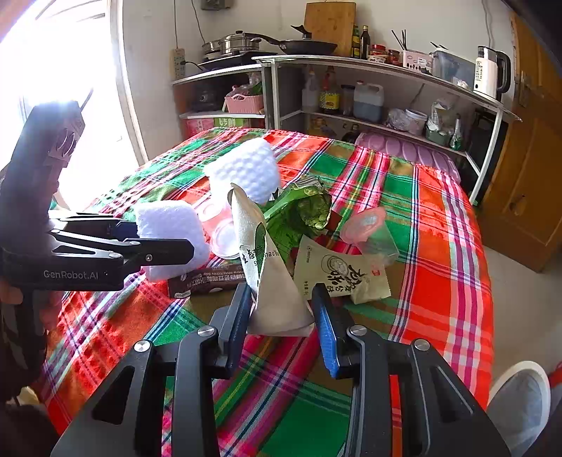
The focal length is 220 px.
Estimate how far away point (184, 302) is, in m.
0.156
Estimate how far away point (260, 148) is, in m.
0.175
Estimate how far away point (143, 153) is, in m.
1.104
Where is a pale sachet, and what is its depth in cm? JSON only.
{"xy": [337, 274], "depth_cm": 15.4}
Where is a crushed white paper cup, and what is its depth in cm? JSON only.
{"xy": [270, 281], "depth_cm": 10.1}
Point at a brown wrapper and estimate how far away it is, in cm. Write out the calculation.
Position in the image: (200, 281)
Endpoints: (203, 268), (207, 293)
Apparent span = sqrt((207 - 203)**2 + (293 - 268)**2) = 25 px
True span ~ 2.0 cm
Distance = focal length * true span / apparent span = 220 * 2.0 / 25 = 17.6 cm
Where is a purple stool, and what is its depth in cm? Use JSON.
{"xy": [404, 148], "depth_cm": 88.1}
